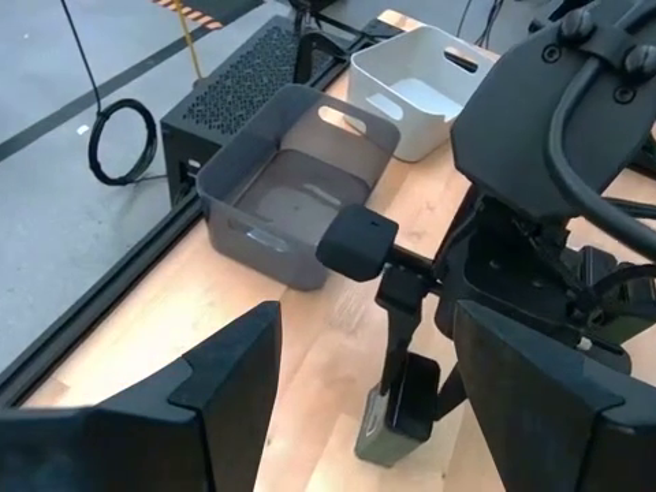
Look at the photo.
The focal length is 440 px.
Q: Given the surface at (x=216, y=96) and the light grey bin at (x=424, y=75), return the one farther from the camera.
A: The surface at (x=216, y=96) sits farther back.
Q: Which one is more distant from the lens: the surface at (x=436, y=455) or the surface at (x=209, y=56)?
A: I'd go with the surface at (x=209, y=56).
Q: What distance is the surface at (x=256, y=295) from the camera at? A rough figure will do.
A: Close to 41 centimetres.
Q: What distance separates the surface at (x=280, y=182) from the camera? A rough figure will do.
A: Close to 50 centimetres.
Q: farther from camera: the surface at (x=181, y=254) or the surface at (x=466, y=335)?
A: I think the surface at (x=181, y=254).
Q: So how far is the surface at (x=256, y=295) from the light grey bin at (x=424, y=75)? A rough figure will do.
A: About 46 centimetres.
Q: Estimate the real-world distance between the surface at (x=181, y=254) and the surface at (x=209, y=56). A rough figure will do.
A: 200 centimetres or so.
